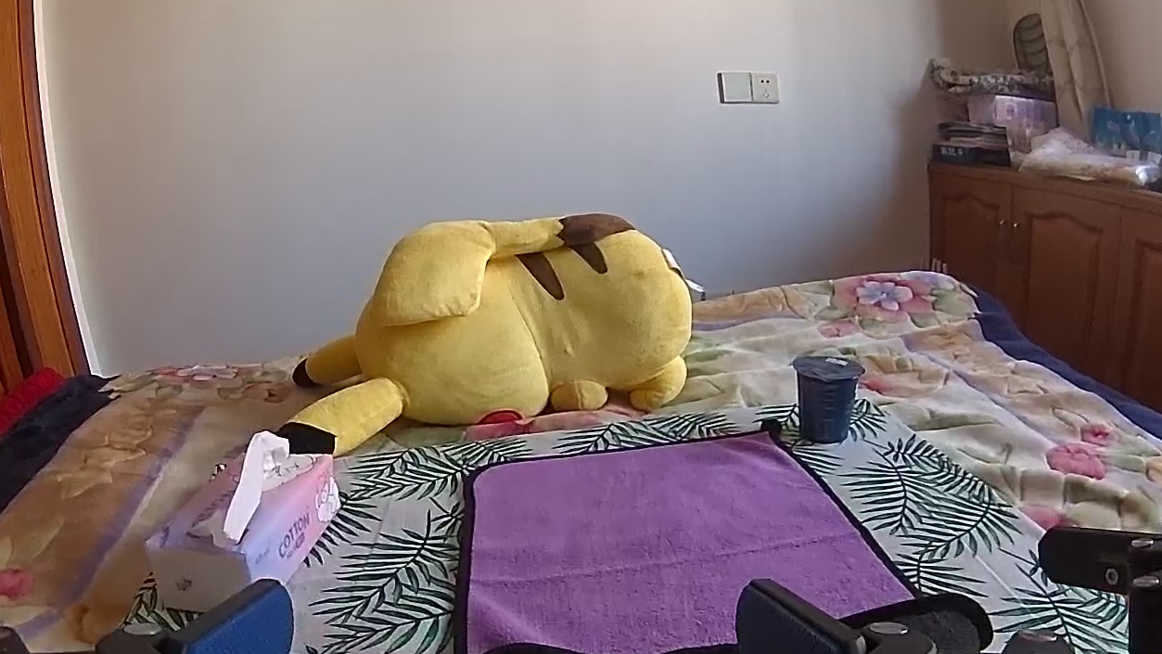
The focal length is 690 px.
If this photo were mirrored left to right, would the dark blue cup end up on the left half?
Answer: Yes
Which half of the photo should I crop off to remove the dark blue cup, left or right?
Answer: Right
Would the tissue box seen at (254, 535) be on the right or left hand side of a person facing the camera head-on?
Answer: Right
